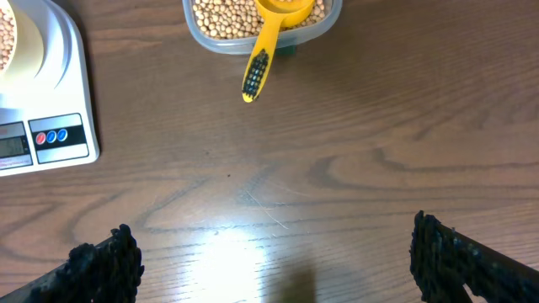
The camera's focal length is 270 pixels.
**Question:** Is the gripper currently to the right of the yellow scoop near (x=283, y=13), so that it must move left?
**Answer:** No.

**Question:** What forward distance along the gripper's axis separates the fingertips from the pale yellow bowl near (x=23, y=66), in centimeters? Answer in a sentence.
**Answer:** The fingertips would come level with the pale yellow bowl near (x=23, y=66) after a forward move of 21.8 centimeters.

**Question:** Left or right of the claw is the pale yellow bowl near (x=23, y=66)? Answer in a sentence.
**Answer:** Relative to the gripper, the pale yellow bowl near (x=23, y=66) is on the left.

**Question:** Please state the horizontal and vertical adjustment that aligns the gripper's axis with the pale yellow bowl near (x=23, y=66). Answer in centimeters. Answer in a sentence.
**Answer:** The sideways and vertical offset from the gripper's axis to the pale yellow bowl near (x=23, y=66) is 25.4 centimeters to the left and 3.3 centimeters up.

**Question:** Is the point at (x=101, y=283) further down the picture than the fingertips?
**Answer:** Yes.

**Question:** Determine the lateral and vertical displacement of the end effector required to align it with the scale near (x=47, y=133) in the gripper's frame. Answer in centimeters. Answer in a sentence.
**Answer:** To center the scale near (x=47, y=133) on the tool axis, the gripper moves 26.8 centimeters to the left and 4.7 centimeters down.

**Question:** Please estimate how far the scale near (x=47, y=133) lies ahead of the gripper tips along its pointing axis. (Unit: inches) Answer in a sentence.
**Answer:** Measured along the approach axis, the fingertips are short of the scale near (x=47, y=133) by 9.2 inches.

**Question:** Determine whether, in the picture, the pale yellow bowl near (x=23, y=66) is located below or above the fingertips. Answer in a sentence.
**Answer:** The pale yellow bowl near (x=23, y=66) appears above the fingertips in the picture.

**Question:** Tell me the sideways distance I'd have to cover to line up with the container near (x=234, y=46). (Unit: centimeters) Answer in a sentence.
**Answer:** Centering the tool tip on the container near (x=234, y=46) calls for a sideways translation of 3.4 centimeters to the left.

